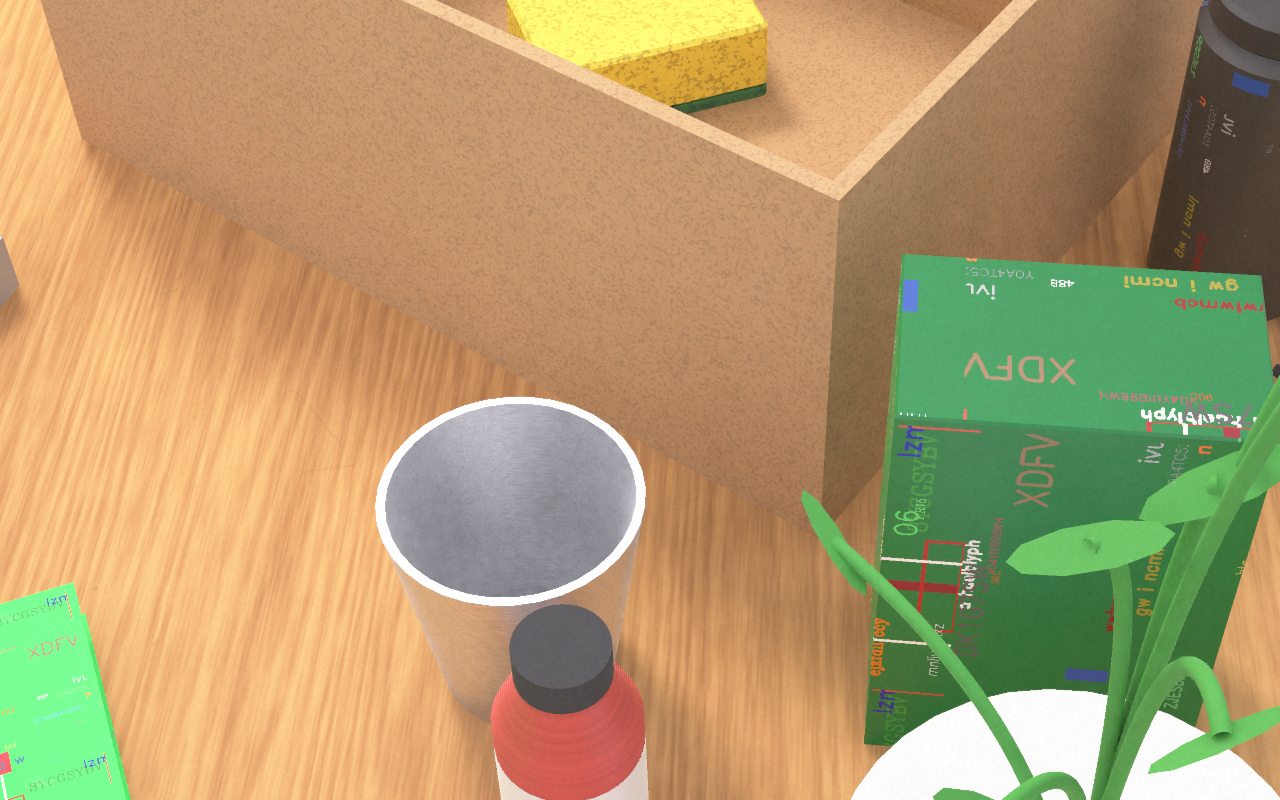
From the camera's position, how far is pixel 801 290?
689 millimetres

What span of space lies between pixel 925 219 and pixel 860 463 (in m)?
0.104

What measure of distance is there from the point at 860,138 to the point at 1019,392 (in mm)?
349

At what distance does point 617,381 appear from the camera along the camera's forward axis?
793mm

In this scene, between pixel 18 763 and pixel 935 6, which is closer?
pixel 18 763

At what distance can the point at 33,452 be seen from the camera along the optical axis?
81.5 centimetres

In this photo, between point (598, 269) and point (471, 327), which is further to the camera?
point (471, 327)

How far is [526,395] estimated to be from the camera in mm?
828

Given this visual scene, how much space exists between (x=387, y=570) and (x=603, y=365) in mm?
113

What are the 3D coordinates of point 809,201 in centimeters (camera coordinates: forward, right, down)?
(65.8, 5.4, -6.3)

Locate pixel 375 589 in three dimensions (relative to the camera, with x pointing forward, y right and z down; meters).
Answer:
(0.765, -0.098, 0.070)

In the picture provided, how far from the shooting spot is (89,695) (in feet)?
2.338

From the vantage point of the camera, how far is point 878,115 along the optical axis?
0.933 meters

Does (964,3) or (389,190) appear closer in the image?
(389,190)

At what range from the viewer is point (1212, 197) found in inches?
31.26

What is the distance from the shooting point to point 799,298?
692 mm

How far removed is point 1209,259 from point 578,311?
0.250 meters

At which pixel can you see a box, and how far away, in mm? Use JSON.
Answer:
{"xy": [1045, 450], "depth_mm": 591}

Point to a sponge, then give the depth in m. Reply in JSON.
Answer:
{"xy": [656, 45], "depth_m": 0.907}
